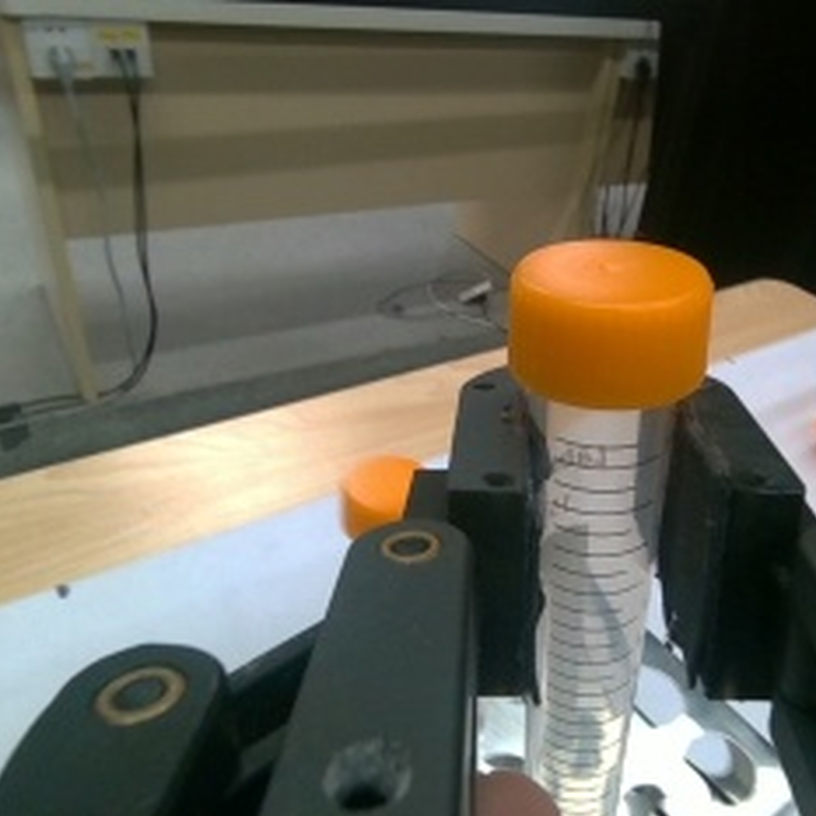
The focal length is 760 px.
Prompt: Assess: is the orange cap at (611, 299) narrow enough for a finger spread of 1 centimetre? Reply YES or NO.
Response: NO

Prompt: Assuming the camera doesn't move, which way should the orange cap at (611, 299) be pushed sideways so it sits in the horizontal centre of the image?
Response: left

